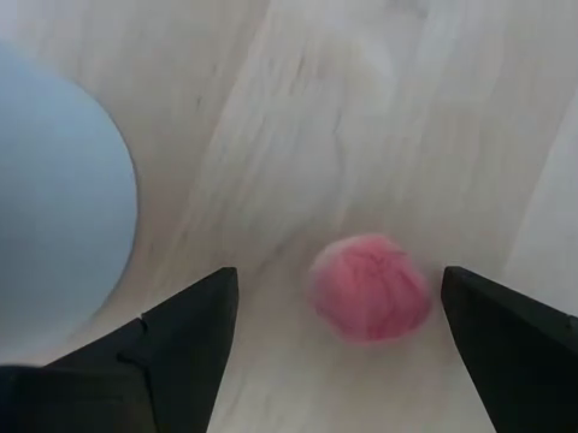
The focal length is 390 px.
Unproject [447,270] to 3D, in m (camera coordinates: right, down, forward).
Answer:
(0.043, 0.015, 0.104)

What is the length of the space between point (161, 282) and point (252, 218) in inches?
1.32

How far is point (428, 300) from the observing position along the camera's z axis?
0.108m

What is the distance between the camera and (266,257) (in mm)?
115

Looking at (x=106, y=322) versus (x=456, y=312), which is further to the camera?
(x=106, y=322)

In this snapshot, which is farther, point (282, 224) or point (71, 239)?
point (282, 224)

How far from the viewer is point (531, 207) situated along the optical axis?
0.347ft

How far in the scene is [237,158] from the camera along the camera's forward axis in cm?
11.8

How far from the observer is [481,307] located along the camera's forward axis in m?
0.085

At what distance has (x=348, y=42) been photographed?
0.115 m

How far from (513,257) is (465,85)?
0.051m

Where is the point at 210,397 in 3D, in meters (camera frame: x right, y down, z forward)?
(-0.017, 0.040, 0.086)

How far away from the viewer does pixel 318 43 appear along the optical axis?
0.382 feet

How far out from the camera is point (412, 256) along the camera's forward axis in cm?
11.0

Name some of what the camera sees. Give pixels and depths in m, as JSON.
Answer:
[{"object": "small pink toy fruit", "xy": [370, 286], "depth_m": 0.109}]

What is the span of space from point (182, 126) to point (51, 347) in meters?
0.077

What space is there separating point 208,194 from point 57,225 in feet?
0.136
